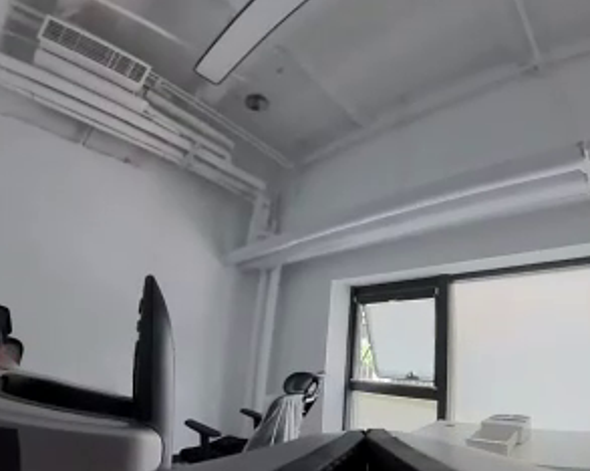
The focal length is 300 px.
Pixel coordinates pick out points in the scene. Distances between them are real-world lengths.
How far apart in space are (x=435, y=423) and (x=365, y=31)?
8.589ft

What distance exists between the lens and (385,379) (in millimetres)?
2275

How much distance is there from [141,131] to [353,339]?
2.55 m

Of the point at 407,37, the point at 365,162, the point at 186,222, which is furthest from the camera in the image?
the point at 186,222

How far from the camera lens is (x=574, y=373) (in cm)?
117.2

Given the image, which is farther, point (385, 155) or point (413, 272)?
point (385, 155)

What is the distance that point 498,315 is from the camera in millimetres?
1682

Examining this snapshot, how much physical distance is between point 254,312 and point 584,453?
278.7cm

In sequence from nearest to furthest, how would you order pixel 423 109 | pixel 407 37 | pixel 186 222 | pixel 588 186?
pixel 588 186, pixel 407 37, pixel 423 109, pixel 186 222

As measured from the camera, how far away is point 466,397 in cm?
164.4

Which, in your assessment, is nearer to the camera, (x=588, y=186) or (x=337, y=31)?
(x=588, y=186)

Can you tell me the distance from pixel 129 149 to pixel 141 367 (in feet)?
10.49

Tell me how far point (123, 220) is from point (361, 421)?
2707 mm

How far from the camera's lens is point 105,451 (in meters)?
0.10

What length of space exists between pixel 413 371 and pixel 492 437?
1.20 metres

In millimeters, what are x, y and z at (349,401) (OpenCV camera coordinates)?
(422, 1414, 2316)

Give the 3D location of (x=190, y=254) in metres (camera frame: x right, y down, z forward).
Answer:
(-1.017, 0.169, 2.978)

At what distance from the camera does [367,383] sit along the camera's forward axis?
2.24 meters

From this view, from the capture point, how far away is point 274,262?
281.9 centimetres

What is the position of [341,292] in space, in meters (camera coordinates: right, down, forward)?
(0.395, 0.497, 2.590)

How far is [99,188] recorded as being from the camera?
261.7 cm

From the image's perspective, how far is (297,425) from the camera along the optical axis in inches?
60.78

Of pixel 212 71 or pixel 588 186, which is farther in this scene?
pixel 212 71
